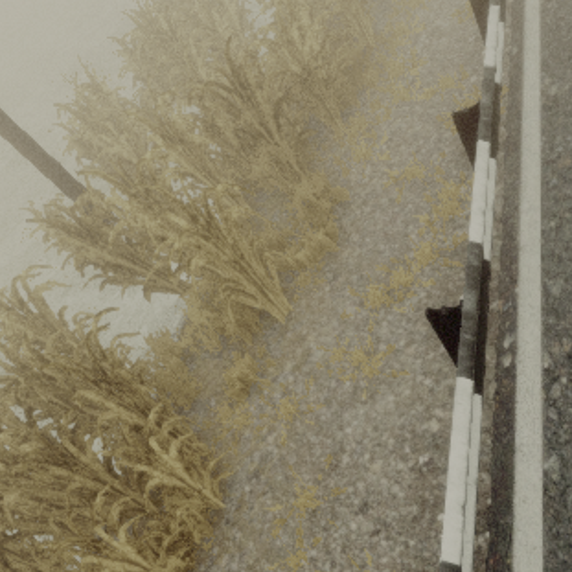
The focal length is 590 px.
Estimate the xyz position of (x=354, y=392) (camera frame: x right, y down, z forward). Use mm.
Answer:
(558, 868, 5100)

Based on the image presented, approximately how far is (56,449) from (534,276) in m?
3.96

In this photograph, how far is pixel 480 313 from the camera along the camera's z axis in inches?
158

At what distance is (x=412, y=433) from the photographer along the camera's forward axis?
4.64 metres

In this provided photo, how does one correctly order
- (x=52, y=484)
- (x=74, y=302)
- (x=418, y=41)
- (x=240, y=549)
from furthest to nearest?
(x=74, y=302), (x=418, y=41), (x=52, y=484), (x=240, y=549)

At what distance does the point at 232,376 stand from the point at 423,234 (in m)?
2.26

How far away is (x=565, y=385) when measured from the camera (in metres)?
4.14

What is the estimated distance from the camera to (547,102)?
5.74m

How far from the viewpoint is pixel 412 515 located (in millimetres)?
4310

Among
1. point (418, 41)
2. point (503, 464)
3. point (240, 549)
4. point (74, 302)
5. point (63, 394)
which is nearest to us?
point (503, 464)

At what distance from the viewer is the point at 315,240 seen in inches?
239

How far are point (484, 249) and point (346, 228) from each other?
2174mm

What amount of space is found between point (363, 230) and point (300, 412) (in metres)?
2.03

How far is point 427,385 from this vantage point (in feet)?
15.8

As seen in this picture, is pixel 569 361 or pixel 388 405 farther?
pixel 388 405

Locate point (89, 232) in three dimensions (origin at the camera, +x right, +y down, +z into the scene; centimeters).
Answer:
(-235, -65, 684)

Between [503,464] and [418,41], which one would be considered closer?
[503,464]

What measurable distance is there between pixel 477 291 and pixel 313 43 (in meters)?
4.45

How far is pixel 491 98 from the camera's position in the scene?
4.93m

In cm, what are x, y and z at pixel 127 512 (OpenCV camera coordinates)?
(-134, 186, 508)

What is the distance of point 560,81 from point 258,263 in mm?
3497

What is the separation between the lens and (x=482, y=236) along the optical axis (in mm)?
4154
